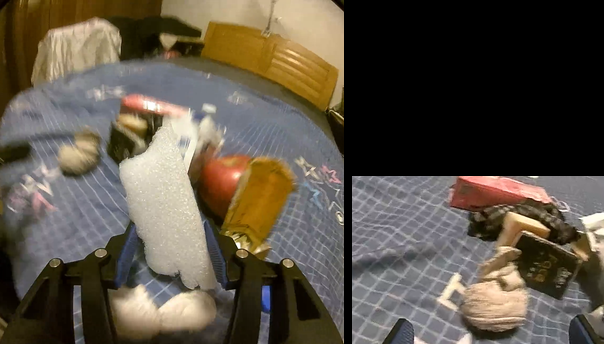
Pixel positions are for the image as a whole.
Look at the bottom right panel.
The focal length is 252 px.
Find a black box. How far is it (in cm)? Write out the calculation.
Location: (547, 269)
Opposite edges: (532, 289), (553, 243)
Size in the image = sqrt((553 - 532)^2 + (289 - 243)^2) = 51 px
Actual size: about 4.7 cm
Depth = focal length * actual size / size in the image = 252 * 4.7 / 51 = 23.2 cm
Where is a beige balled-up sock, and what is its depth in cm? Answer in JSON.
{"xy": [496, 303], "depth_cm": 17.4}
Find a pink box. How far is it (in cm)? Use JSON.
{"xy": [494, 189], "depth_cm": 28.7}
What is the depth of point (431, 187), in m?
0.305
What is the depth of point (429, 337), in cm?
16.2
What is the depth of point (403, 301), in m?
0.175
